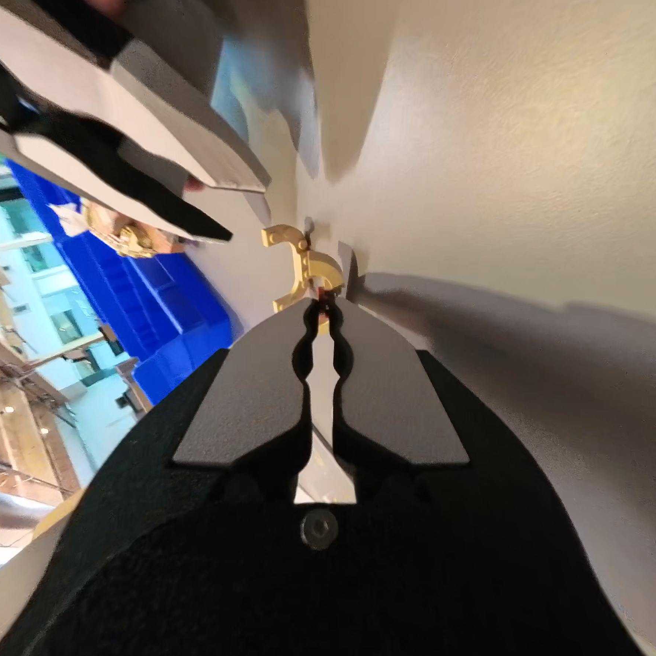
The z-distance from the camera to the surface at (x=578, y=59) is 62 millimeters.
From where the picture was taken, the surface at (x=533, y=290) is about 87 millimeters away.
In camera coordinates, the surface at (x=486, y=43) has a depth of 71 millimeters.
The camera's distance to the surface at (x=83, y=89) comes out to 91 millimeters.
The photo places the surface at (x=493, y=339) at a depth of 103 millimeters.
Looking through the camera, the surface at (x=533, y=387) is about 100 millimeters away.
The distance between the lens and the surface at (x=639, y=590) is 105 millimeters.
